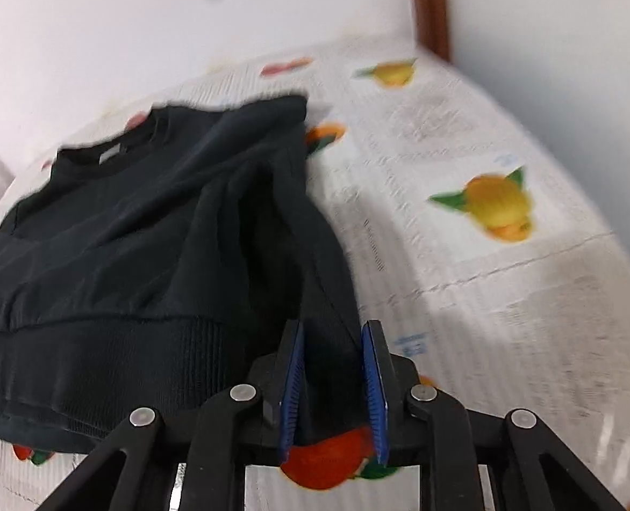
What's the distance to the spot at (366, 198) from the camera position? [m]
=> 0.223 m
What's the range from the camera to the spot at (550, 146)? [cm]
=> 33.2 cm
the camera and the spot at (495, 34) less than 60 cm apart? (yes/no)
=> yes
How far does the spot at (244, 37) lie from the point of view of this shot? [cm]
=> 49.8 cm
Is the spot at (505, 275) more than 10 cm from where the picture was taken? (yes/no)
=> yes
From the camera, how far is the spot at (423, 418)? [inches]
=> 2.8 in
